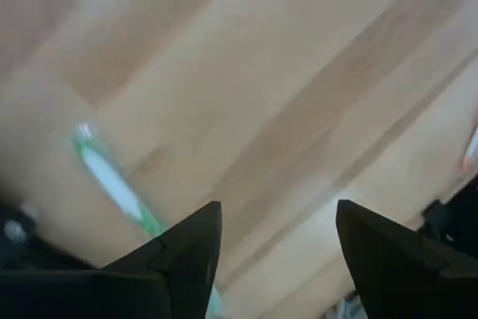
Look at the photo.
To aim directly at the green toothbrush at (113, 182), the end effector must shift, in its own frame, down.
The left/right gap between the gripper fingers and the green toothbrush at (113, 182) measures 11.3 centimeters to the left.
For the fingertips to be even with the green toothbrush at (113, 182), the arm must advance 9.0 centimeters.
